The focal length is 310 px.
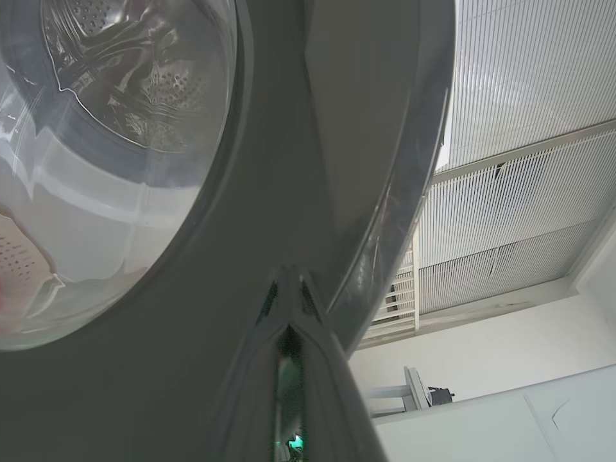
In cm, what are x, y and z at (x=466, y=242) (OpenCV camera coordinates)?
(109.4, 8.2, 218.6)

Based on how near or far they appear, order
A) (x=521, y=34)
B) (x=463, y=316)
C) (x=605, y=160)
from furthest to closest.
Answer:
(x=463, y=316), (x=605, y=160), (x=521, y=34)

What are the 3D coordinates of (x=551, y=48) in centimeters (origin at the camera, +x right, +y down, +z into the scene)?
(103.7, -77.9, 136.6)

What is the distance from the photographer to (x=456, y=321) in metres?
2.651

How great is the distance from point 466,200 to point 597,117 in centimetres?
72.5

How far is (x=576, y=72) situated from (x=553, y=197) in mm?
801

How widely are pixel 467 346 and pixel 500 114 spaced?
1.788 m

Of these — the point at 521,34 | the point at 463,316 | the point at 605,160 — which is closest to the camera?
the point at 521,34

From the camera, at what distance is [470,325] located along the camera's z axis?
8.524 ft

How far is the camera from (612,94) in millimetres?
1545

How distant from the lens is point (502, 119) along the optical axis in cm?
158.0

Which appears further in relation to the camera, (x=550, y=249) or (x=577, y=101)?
(x=550, y=249)

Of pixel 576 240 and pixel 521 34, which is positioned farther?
pixel 576 240

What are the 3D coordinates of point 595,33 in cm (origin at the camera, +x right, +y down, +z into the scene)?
(120.5, -83.4, 133.3)

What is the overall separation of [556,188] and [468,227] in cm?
53.4

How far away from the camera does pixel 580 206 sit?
2.078 meters

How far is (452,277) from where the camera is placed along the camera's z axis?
244.8cm

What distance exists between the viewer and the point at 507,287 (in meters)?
2.666

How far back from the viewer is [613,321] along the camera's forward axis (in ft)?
7.548

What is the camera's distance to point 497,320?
8.406 ft

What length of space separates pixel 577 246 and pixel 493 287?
0.654 m

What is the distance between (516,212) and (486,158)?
22.15 inches
